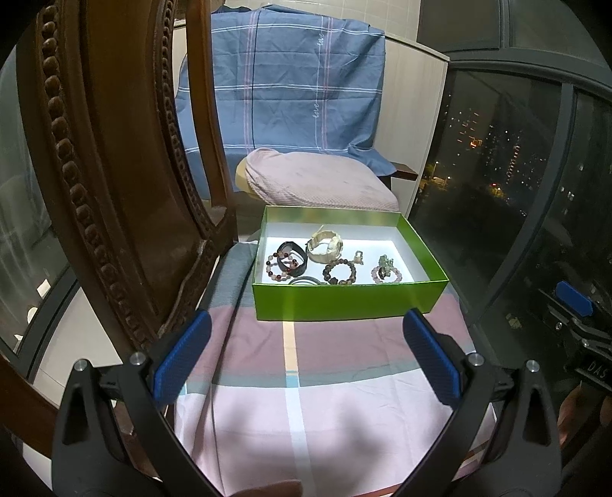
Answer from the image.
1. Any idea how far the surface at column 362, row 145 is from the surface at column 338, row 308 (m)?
Approximately 0.92 m
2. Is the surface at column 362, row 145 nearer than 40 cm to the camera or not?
No
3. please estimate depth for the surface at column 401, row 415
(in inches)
Approximately 8 in
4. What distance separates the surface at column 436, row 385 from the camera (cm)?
Approximately 7 cm
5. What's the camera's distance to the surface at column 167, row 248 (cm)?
Approximately 19 cm
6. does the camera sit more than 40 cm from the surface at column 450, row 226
Yes
